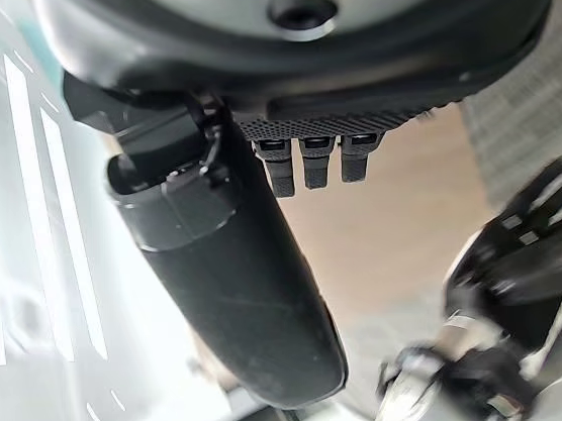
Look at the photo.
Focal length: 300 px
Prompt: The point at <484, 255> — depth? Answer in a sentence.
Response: Its depth is about 32.2 cm.

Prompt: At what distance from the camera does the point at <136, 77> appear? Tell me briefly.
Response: Estimated at 5.4 cm.

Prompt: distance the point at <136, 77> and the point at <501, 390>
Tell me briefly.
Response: Just about 33.8 cm.

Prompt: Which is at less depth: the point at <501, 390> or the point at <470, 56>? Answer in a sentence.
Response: It looks like the point at <470, 56> is nearer.

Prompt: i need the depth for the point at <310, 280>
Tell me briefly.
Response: Close to 9.6 cm.

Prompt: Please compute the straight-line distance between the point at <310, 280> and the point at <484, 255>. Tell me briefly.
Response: Straight line: 30.7 cm.

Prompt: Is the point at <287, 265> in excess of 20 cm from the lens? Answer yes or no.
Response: no

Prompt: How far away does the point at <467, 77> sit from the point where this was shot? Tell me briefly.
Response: Estimated at 6.4 cm.

